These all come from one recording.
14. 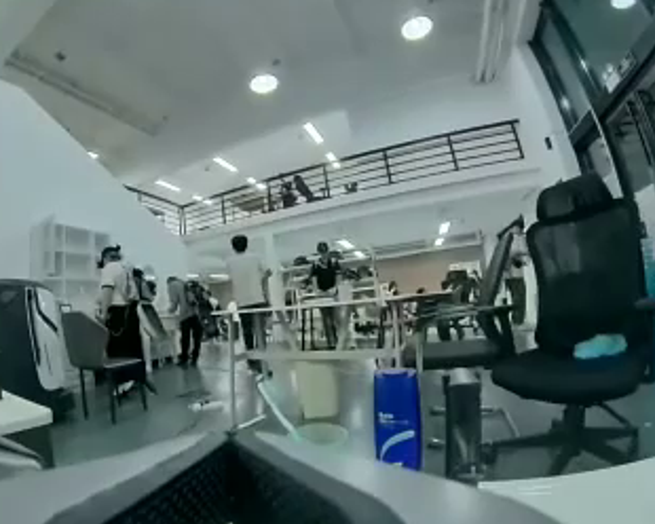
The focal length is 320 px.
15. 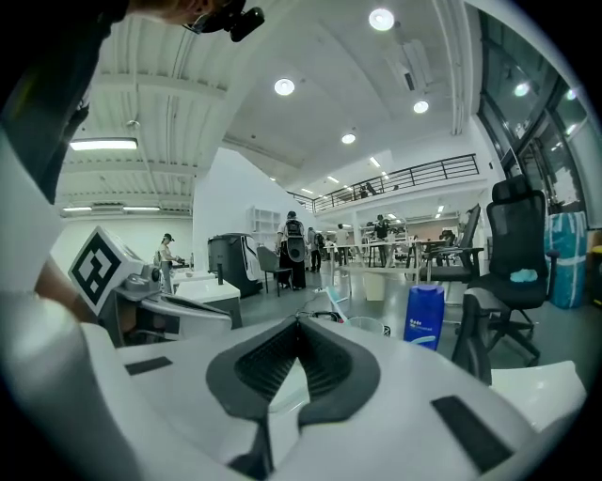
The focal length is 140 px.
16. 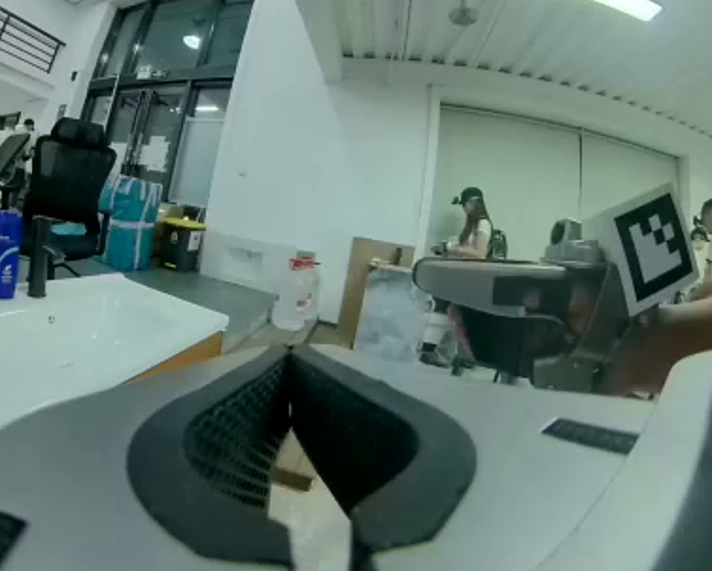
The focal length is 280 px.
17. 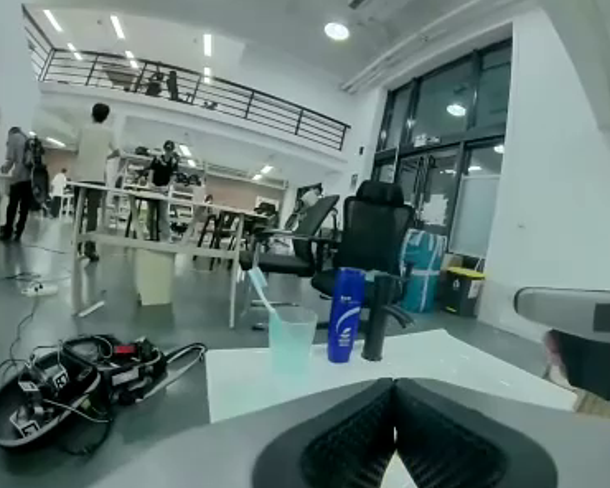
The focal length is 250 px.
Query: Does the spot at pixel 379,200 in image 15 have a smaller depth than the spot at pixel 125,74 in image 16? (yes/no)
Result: no
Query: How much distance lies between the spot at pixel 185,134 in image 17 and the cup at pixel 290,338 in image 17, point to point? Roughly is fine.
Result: 5.9 metres
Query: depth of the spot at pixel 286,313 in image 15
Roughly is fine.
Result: 1.5 metres
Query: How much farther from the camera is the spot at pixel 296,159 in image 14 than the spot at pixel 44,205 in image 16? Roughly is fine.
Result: 6.7 metres
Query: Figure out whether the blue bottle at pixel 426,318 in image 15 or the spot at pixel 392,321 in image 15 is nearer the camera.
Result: the blue bottle at pixel 426,318 in image 15
